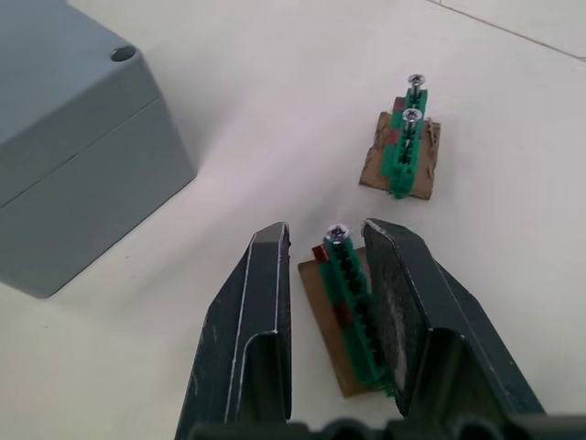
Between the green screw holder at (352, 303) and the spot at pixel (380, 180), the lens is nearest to the green screw holder at (352, 303).
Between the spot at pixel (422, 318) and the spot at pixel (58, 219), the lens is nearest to the spot at pixel (422, 318).
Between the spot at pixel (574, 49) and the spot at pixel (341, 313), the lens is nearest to the spot at pixel (341, 313).
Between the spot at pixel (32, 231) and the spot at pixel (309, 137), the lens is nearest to the spot at pixel (32, 231).
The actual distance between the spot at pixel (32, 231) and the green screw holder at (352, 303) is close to 105 millimeters.
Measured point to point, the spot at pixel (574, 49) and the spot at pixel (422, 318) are 199 millimeters apart.
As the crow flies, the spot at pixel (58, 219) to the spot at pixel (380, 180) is 119 millimeters.
